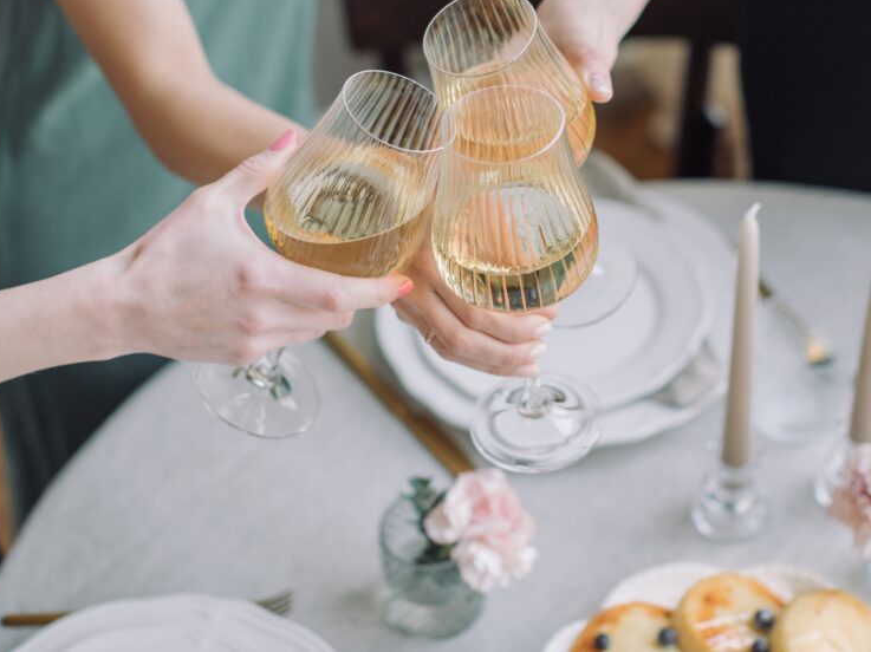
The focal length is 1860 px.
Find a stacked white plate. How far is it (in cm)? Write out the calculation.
Pixel: (616, 340)
Opposite edges: (420, 401), (732, 285)
Size in pixels = √((732 - 420)² + (401 - 285)²) = 333 px
Actual size ≈ 24.5 cm
Distance = focal length × actual size / size in pixels = 1860 × 24.5 / 333 = 136.8 cm
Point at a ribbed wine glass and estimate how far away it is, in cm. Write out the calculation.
Pixel: (517, 256)
Opposite edges: (498, 86), (541, 470)
Size in pixels = √((541 - 498)² + (470 - 86)²) = 386 px
Actual size ≈ 21.3 cm
Distance = focal length × actual size / size in pixels = 1860 × 21.3 / 386 = 102.6 cm
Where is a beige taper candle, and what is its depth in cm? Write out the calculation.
Pixel: (743, 344)
Opposite edges: (734, 464), (753, 206)
Size in pixels = √((753 - 734)² + (464 - 206)²) = 259 px
Actual size ≈ 16.5 cm
Distance = focal length × actual size / size in pixels = 1860 × 16.5 / 259 = 118.5 cm
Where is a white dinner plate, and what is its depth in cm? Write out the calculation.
Pixel: (615, 418)
Opposite edges: (411, 395), (733, 298)
Size in pixels = √((733 - 411)² + (395 - 298)²) = 336 px
Actual size ≈ 24.5 cm
Distance = focal length × actual size / size in pixels = 1860 × 24.5 / 336 = 135.6 cm
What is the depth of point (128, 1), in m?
1.279
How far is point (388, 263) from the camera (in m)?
1.050
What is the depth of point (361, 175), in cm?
102.5
